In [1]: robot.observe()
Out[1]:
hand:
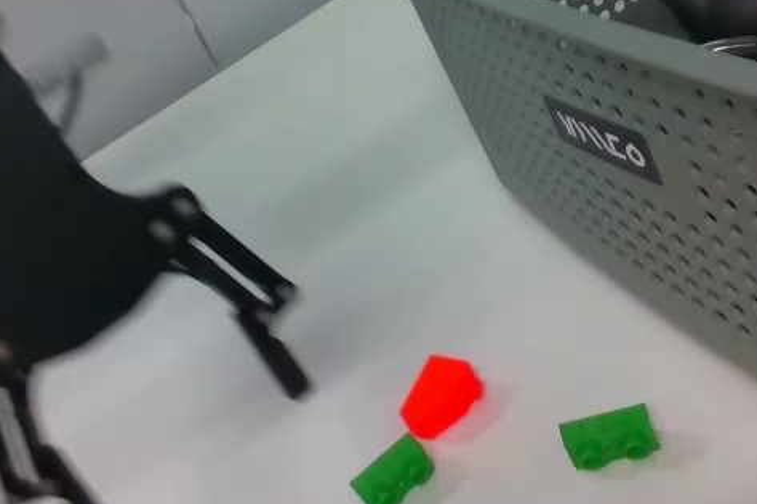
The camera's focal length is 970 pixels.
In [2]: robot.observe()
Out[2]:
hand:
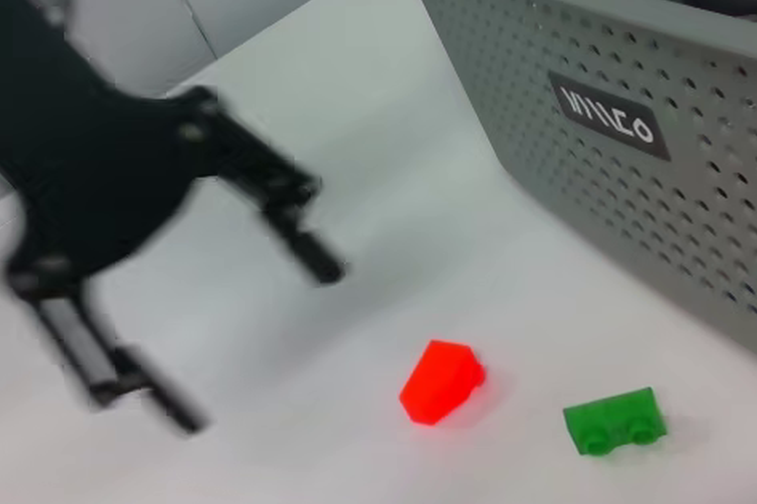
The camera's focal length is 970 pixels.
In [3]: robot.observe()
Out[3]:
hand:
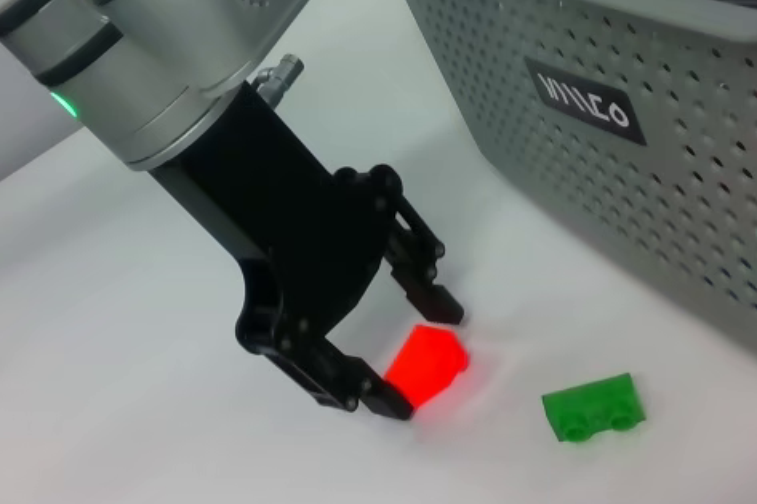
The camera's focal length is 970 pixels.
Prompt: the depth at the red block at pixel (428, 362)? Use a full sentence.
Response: In camera coordinates, the red block at pixel (428, 362) has a depth of 0.390 metres.

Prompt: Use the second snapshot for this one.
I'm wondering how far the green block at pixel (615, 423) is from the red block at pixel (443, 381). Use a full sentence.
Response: The segment joining the red block at pixel (443, 381) and the green block at pixel (615, 423) has a length of 0.070 metres.

